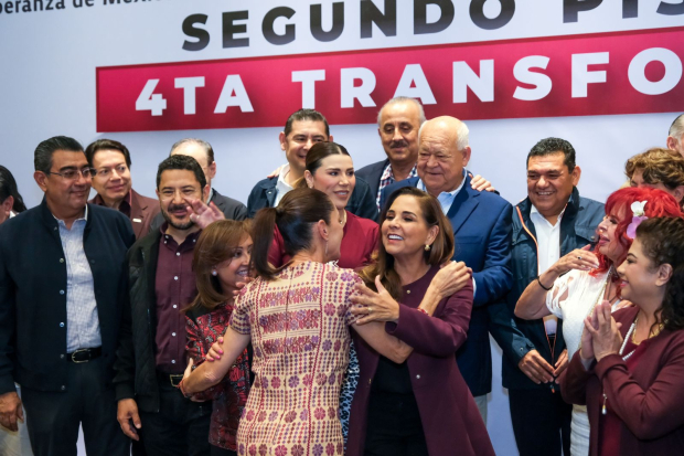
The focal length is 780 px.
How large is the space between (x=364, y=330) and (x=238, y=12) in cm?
348

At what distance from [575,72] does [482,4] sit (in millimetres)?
725

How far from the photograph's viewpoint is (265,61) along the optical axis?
17.8ft

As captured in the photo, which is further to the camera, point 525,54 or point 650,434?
point 525,54

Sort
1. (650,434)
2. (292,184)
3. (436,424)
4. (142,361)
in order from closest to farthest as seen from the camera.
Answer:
1. (650,434)
2. (436,424)
3. (142,361)
4. (292,184)

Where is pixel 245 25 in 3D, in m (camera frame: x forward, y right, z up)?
(5.48, -0.68, 1.42)

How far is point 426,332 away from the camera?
2.71 m

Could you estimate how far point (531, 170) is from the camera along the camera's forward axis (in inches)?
161

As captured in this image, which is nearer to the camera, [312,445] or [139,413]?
[312,445]

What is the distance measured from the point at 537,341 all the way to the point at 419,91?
1.88m

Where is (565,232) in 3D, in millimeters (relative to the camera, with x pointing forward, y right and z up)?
(4012, 1155, -23)

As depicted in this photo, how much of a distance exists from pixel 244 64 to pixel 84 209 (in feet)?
6.36

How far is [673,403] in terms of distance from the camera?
7.48 feet

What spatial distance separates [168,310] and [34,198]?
2.99 metres

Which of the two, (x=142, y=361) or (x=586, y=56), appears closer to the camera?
(x=142, y=361)

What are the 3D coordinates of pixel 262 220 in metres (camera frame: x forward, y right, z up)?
(2.67, -0.27, 0.03)

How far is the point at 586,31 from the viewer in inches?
183

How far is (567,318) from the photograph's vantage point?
309 cm

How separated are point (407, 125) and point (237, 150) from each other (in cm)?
150

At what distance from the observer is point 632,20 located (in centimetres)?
459

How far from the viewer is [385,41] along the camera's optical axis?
16.8ft

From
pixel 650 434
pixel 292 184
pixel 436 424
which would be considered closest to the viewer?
pixel 650 434

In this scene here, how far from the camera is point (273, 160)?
546cm
